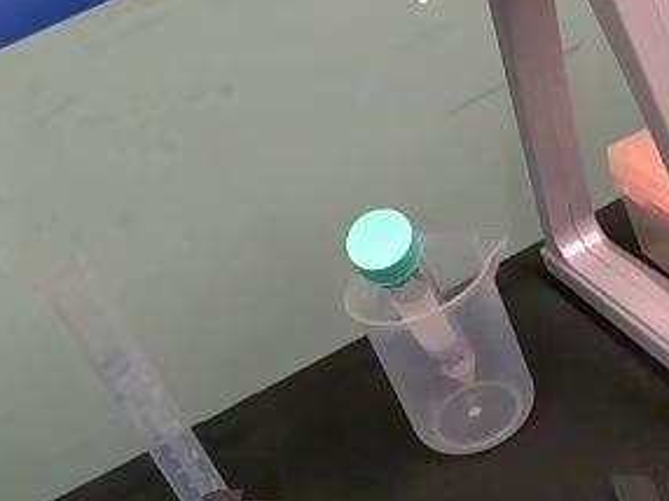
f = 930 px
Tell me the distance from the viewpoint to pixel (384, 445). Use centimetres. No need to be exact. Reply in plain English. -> Pixel (384, 445) is at a depth of 37cm.
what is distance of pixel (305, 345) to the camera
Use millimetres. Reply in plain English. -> The distance between the lens and pixel (305, 345) is 772mm.
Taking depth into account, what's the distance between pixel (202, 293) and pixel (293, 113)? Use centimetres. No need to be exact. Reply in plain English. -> Pixel (202, 293) and pixel (293, 113) are 16cm apart.
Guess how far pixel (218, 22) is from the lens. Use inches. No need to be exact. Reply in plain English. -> Pixel (218, 22) is at a depth of 25in.
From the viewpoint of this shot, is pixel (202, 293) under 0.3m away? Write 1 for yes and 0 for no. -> 0
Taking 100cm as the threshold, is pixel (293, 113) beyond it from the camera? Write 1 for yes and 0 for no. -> 0
